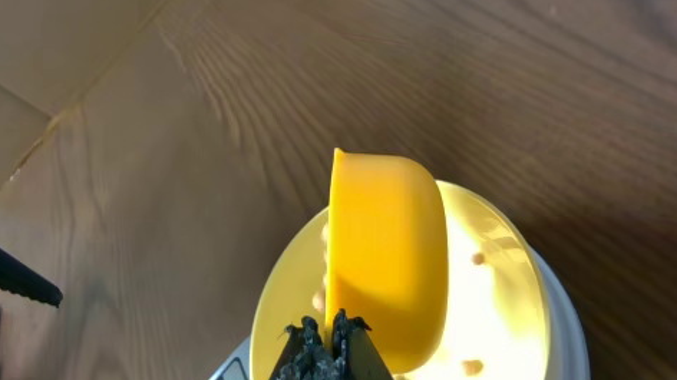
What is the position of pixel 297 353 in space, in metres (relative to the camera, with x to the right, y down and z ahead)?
(-0.007, 0.029, 0.081)

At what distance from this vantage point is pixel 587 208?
23.4 cm

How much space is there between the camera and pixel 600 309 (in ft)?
0.687

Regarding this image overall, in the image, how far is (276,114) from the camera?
43.2cm

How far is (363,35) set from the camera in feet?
1.376

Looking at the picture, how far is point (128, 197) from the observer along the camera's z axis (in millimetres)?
517

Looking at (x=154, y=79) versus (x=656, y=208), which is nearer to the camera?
(x=656, y=208)

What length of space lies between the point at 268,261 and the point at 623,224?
22.0 cm

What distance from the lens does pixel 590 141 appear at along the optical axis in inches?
9.90

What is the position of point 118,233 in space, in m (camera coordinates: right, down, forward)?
(-0.238, 0.047, 0.489)

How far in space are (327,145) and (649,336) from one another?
0.240 meters

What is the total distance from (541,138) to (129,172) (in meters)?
0.460

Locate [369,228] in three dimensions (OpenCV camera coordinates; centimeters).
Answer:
(0.7, 0.9, 11.3)

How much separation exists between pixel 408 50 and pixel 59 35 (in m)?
0.667

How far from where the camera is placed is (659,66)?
9.91 inches

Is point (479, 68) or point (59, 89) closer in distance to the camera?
point (479, 68)

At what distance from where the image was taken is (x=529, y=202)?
25.2 cm

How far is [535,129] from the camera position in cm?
27.3

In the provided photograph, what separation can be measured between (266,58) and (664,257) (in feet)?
1.323

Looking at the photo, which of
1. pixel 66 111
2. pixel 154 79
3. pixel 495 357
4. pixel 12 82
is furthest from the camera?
pixel 66 111

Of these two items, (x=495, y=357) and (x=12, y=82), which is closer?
(x=495, y=357)

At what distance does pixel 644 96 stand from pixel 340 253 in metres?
0.219

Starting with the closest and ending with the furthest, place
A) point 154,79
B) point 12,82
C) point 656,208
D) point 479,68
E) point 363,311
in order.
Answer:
point 363,311 → point 656,208 → point 479,68 → point 154,79 → point 12,82
